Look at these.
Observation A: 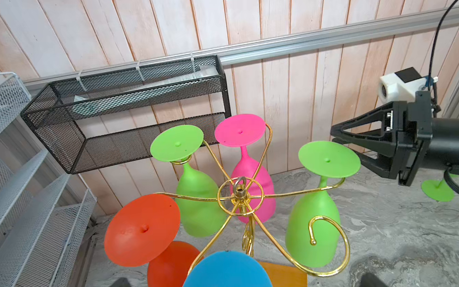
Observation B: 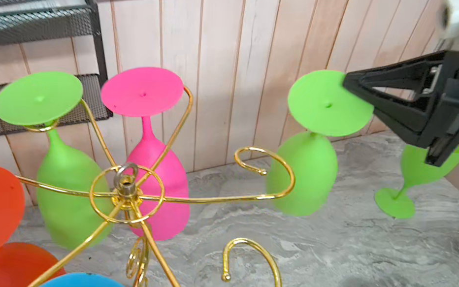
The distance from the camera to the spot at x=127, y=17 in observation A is 47.7 cm.
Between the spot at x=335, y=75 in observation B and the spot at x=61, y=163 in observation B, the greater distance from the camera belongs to the spot at x=335, y=75 in observation B.
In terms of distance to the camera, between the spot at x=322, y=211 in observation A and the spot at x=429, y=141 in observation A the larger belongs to the spot at x=322, y=211 in observation A.
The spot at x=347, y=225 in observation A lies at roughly 56.2 cm from the camera.
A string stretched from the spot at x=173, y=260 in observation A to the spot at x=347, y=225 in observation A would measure 46.8 cm.
